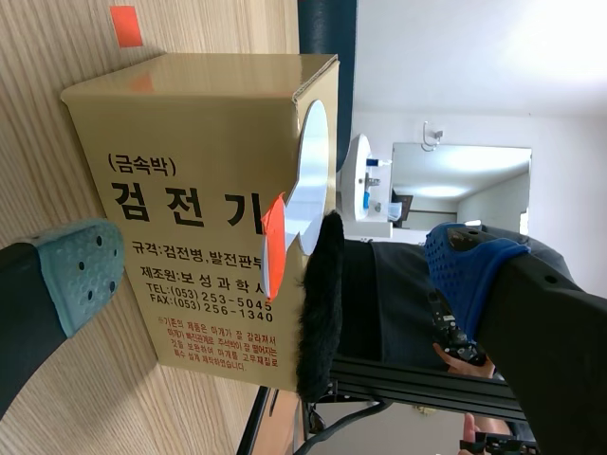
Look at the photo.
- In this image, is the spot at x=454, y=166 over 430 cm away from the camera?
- nope
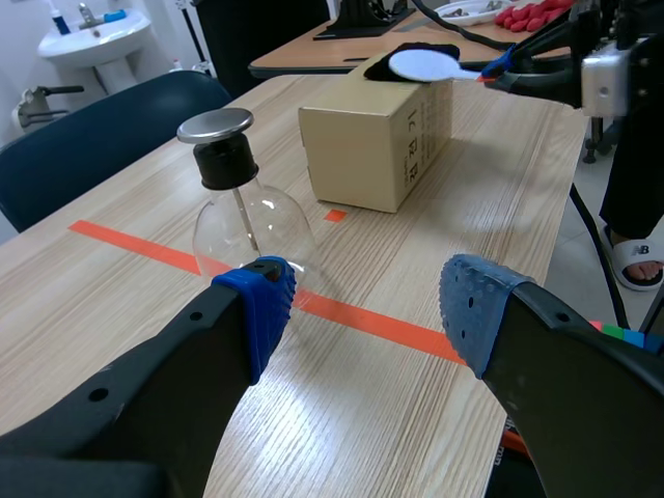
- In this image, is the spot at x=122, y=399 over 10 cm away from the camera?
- nope
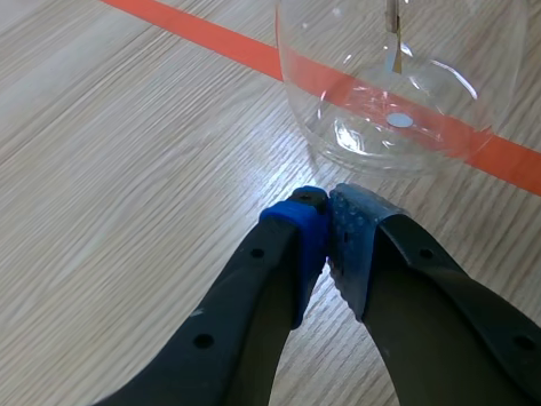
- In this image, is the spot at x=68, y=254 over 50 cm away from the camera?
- nope
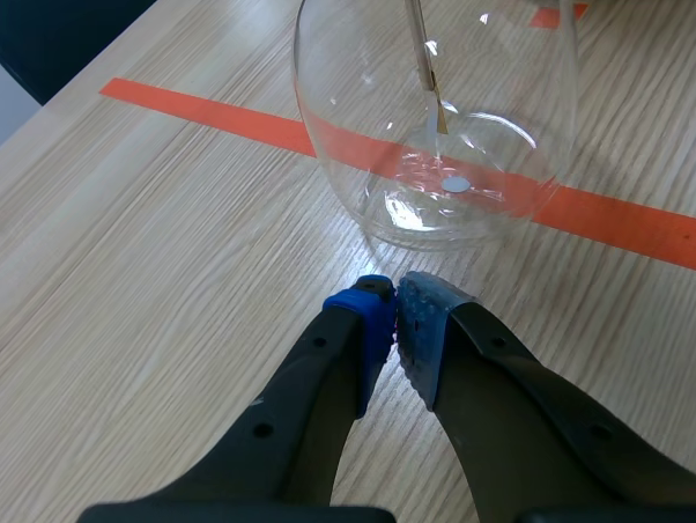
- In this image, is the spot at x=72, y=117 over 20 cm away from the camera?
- yep
